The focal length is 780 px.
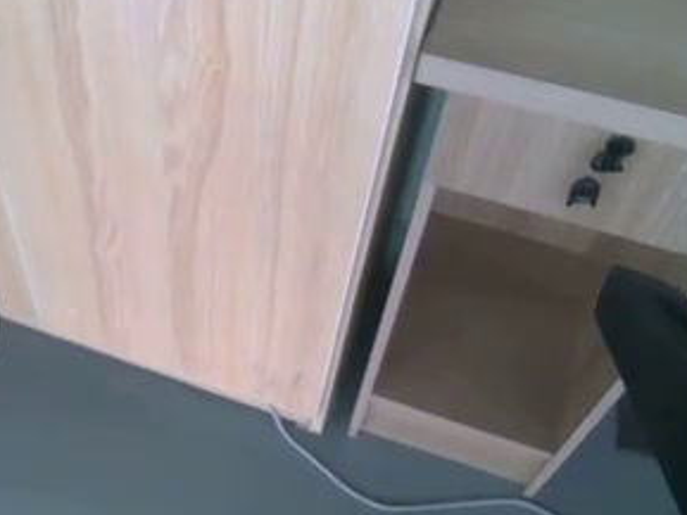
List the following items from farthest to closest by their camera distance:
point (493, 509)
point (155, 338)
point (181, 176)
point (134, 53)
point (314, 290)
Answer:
point (493, 509), point (155, 338), point (314, 290), point (181, 176), point (134, 53)

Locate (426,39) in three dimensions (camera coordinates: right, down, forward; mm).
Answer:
(65, -178, 685)

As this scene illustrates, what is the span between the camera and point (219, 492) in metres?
1.094

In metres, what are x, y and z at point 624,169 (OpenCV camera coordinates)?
(0.231, -0.071, 0.715)

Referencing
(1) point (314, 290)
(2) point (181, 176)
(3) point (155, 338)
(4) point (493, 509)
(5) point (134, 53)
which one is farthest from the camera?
(4) point (493, 509)

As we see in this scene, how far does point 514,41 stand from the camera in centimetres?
69.8

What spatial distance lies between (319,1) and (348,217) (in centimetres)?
22.8

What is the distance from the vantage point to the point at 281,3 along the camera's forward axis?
2.188 ft

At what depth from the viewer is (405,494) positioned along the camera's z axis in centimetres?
114.7

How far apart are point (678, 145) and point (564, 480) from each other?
2.219 feet

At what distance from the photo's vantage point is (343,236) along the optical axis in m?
0.835

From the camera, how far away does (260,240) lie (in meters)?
0.866

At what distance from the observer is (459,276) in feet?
4.126

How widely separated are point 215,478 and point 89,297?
321 millimetres

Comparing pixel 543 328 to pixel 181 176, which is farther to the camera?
pixel 543 328

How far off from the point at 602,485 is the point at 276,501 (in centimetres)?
48.8

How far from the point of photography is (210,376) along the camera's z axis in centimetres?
108.1

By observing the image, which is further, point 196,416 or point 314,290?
point 196,416

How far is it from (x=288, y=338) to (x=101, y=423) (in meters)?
0.361

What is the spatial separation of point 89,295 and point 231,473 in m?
0.335

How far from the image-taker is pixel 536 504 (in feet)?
3.862

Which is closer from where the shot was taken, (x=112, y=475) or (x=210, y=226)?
(x=210, y=226)

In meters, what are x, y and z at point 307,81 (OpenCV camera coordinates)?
(-0.034, -0.153, 0.714)
